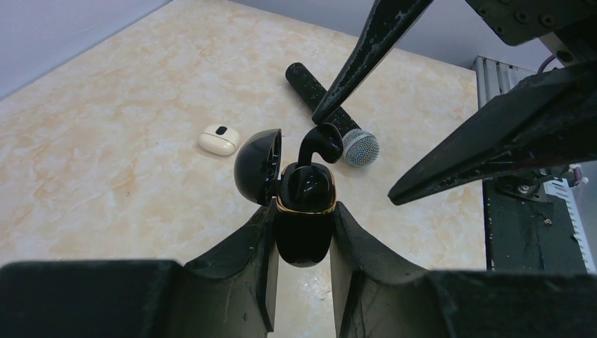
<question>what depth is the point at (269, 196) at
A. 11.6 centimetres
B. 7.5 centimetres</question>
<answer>A.</answer>
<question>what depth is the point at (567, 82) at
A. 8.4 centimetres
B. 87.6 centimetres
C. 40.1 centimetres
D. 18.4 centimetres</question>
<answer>A.</answer>
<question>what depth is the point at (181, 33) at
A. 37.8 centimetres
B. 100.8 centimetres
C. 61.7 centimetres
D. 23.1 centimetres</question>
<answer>C.</answer>
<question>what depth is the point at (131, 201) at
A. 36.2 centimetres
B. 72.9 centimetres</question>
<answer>A.</answer>
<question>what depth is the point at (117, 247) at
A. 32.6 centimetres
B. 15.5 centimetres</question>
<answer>A.</answer>
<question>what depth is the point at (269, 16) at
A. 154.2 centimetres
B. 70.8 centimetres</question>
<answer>B.</answer>
